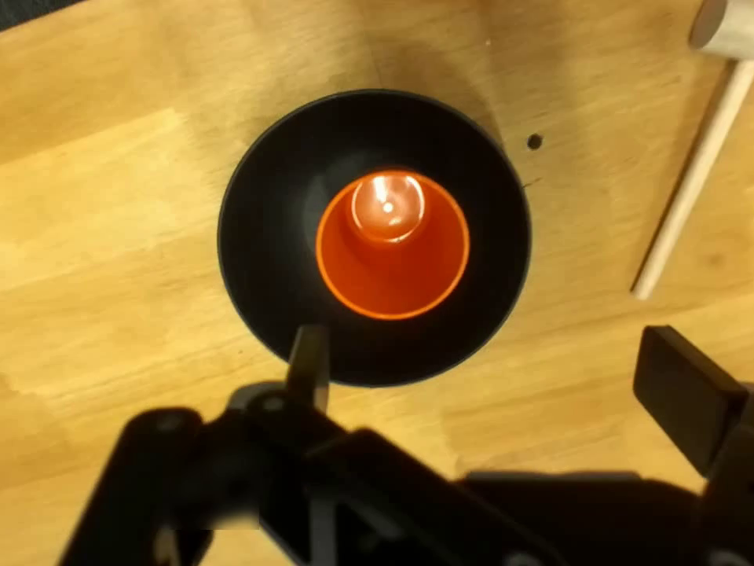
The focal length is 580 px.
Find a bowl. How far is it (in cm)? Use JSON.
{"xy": [266, 236], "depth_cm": 35.9}
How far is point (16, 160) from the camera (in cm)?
37.7
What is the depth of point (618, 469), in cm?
47.3
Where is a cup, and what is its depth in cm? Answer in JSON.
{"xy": [392, 270], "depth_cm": 37.1}
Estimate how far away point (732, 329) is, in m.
0.42
